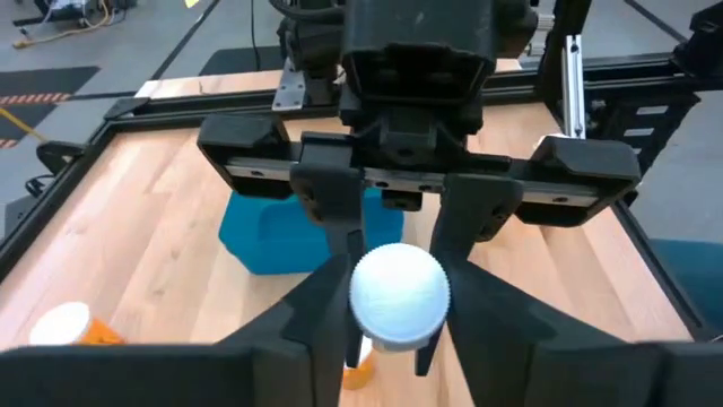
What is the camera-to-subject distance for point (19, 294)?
1.343 feet

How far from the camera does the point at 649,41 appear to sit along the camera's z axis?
2444mm

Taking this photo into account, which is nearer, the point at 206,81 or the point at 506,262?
the point at 506,262

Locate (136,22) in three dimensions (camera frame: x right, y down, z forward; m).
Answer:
(-2.166, -1.752, 3.432)

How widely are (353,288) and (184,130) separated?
2.018 feet

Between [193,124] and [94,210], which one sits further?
[193,124]

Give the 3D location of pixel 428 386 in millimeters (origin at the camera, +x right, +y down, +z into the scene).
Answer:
(55, 153, 311)

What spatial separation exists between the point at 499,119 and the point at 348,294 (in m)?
0.539

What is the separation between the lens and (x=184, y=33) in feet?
10.334

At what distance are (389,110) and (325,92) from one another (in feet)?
1.513

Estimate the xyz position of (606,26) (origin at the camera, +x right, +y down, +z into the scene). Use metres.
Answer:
(1.764, -1.314, 2.637)

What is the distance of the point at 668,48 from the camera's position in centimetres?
235.6

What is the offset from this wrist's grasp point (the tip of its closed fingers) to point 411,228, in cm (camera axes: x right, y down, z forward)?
(4.6, 0.7, 32.1)

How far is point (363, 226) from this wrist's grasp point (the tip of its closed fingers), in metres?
0.046

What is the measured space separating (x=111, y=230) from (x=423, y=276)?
50.6 cm

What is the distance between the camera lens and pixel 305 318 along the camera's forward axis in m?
0.068

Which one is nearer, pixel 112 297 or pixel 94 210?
pixel 112 297

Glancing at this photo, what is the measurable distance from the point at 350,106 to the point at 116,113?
25.28 inches

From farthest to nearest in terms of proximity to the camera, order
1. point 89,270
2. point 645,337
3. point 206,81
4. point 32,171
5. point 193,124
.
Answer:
point 32,171, point 206,81, point 193,124, point 89,270, point 645,337

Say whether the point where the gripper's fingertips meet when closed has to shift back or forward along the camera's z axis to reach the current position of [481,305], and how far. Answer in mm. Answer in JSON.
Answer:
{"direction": "back", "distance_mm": 32}

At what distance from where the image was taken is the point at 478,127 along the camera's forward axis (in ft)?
0.483

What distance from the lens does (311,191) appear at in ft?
0.494

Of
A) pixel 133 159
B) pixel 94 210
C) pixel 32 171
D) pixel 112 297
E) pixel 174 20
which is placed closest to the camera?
pixel 112 297

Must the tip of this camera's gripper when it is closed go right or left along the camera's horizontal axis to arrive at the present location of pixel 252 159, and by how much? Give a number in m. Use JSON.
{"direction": "left", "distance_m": 0.062}

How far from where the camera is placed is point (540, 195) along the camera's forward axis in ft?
0.520

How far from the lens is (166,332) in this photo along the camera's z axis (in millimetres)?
364
